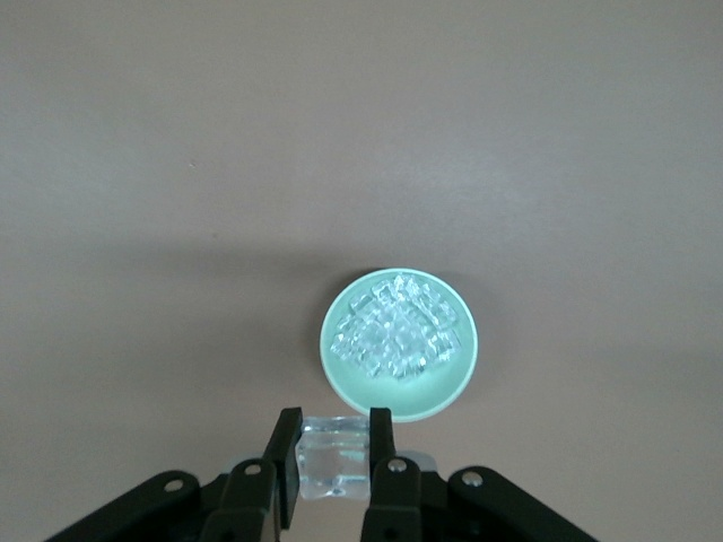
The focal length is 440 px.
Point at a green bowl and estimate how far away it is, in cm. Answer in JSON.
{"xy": [415, 400], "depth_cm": 39.4}
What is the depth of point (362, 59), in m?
0.40
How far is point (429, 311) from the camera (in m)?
0.39
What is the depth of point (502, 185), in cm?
40.4
